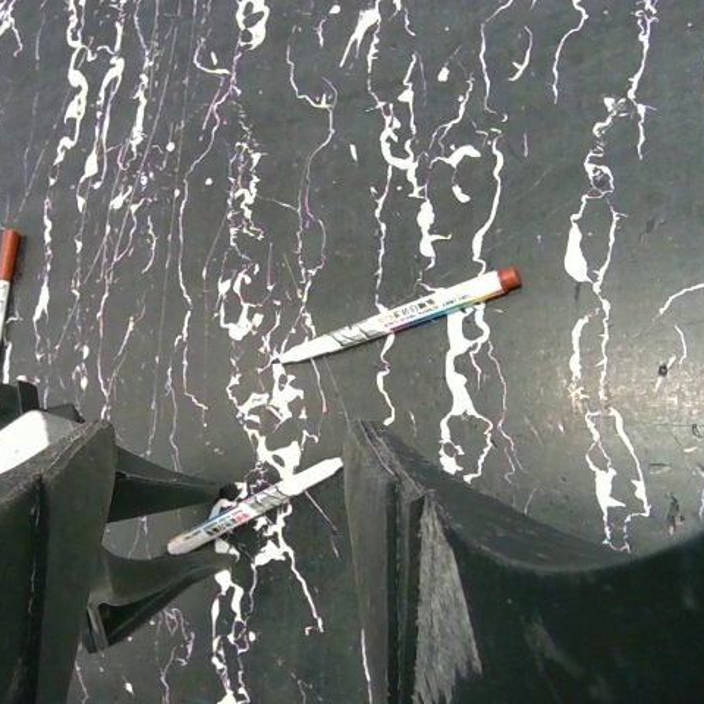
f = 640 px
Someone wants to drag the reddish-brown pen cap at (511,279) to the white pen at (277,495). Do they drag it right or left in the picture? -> left
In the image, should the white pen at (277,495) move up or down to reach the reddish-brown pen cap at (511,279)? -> up
